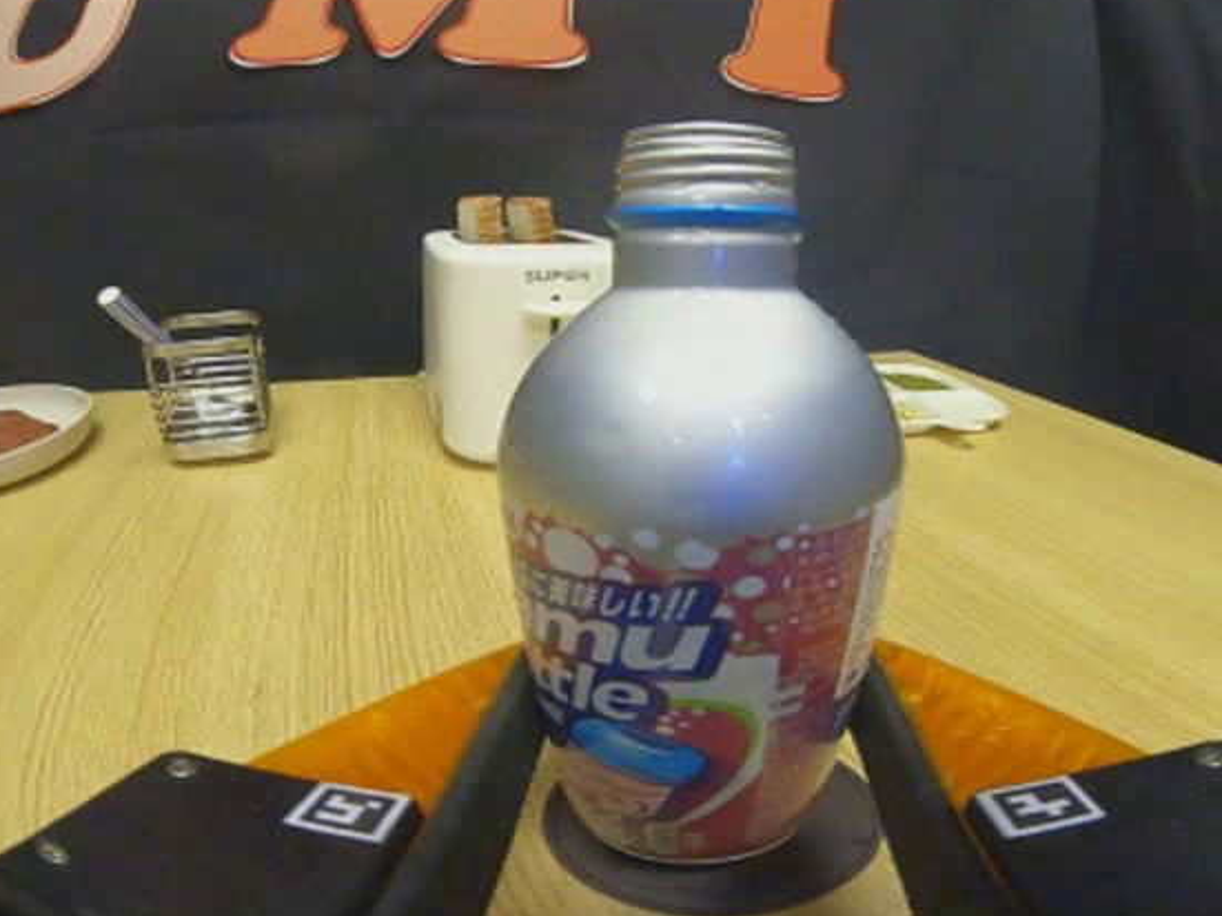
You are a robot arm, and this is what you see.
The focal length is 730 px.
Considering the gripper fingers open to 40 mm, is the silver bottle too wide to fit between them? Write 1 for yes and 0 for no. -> 1
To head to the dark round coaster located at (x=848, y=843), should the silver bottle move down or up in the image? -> down
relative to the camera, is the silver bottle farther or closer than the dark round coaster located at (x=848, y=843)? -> closer
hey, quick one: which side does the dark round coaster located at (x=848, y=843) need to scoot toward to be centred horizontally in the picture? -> left
